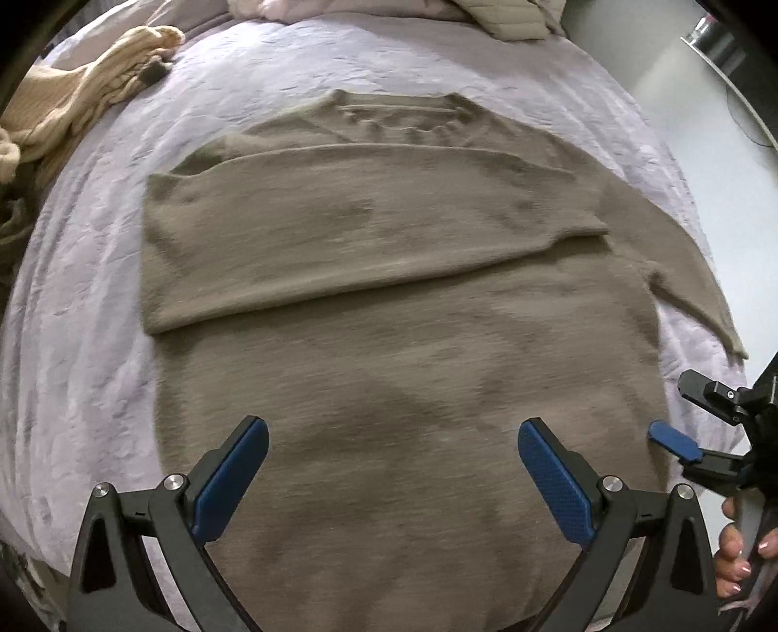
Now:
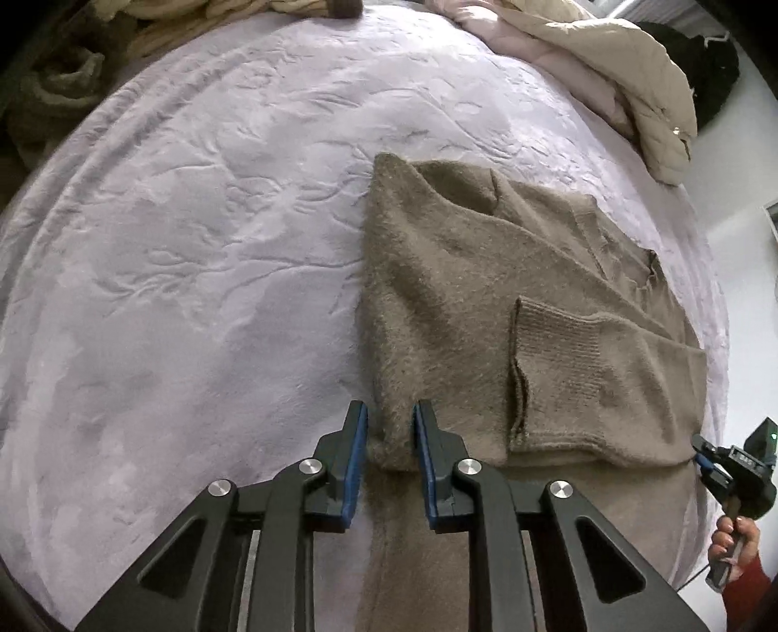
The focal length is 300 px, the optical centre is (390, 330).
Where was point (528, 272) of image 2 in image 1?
[238, 184]
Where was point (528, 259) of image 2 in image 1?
[240, 175]
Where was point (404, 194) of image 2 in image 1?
[155, 192]
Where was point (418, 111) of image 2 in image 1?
[186, 128]
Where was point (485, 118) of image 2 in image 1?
[239, 96]
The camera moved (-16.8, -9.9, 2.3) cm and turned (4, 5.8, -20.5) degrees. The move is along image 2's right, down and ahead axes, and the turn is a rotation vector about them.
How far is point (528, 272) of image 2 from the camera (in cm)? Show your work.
Match in image 1: (238, 184)
Lens distortion: too large to triangulate
Depth ≈ 15.8 cm
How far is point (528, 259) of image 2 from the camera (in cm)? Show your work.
Match in image 1: (240, 175)
Lens distortion: too large to triangulate
Depth ≈ 16.0 cm
